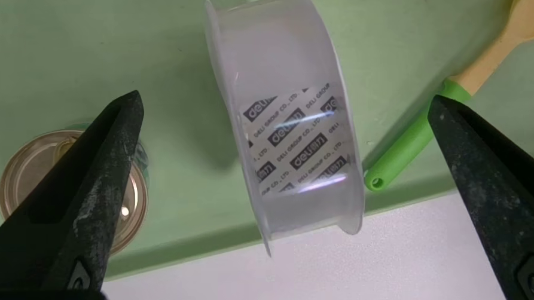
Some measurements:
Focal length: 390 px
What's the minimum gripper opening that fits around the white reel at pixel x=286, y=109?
approximately 0.036 m
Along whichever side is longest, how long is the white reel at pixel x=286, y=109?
approximately 0.081 m
